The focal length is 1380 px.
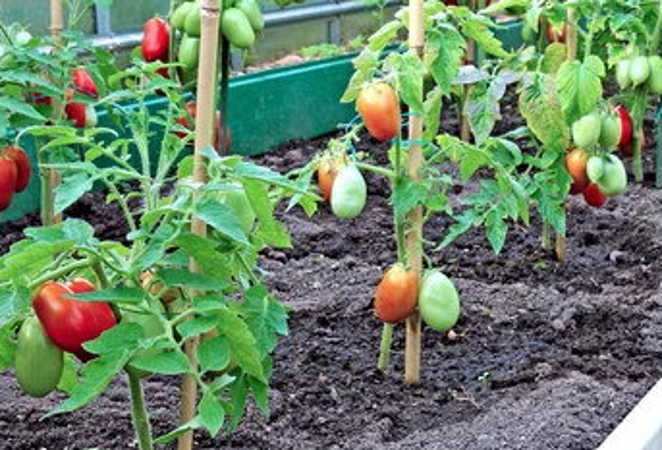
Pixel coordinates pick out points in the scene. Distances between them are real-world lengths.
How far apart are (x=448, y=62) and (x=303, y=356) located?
76 centimetres

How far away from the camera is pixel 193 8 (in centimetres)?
297

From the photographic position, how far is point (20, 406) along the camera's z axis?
2.62 metres

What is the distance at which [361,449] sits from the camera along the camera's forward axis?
2447mm

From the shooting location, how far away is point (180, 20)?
9.97 feet

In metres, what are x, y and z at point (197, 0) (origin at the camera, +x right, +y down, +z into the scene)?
(-0.29, -0.48, 2.99)

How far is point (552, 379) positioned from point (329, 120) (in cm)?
282

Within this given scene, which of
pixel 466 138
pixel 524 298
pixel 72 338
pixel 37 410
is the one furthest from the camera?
pixel 466 138

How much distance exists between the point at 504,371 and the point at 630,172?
209 centimetres

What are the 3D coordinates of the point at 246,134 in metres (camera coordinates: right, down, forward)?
(-0.31, -0.33, 5.05)

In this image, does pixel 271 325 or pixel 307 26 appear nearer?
pixel 271 325

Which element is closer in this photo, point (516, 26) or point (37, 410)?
point (37, 410)

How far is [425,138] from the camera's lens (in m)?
2.63

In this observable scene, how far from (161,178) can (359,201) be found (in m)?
0.49

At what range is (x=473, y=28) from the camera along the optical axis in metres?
2.59

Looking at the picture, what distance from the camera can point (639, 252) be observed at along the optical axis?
385 centimetres

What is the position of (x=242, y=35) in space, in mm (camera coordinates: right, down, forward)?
(-188, -401, 2929)

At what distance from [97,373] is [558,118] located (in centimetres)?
159

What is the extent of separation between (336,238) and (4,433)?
1.59 metres

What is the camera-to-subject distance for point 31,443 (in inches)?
95.7

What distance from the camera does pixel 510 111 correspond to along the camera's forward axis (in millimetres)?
5838

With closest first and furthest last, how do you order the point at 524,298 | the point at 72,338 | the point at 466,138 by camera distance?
the point at 72,338 → the point at 524,298 → the point at 466,138

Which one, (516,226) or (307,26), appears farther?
(307,26)
